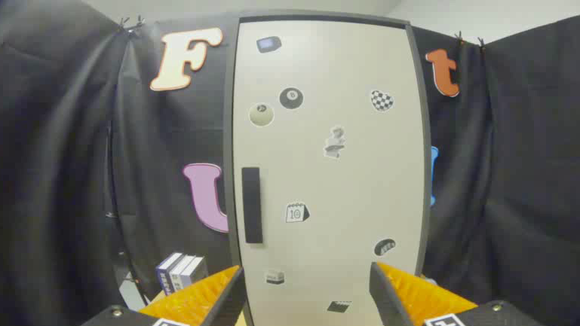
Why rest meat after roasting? Resting lets the juices settle so the meat stays moist when it is cut.
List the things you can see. Pale door, dark handle, stickers or magnets, colorful letters, black cloth, box-like items, gripper fingers
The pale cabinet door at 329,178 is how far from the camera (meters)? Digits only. 0.416
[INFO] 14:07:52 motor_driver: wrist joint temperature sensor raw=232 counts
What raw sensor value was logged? 232 counts
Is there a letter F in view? Yes, there is a letter F at the upper left.
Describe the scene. A pale door with a dark frame is covered in scattered small stickers or magnets. Black cloth hangs on both sides with large colorful letters on it. Two orange and dark gripper fingers reach in from the bottom edge.
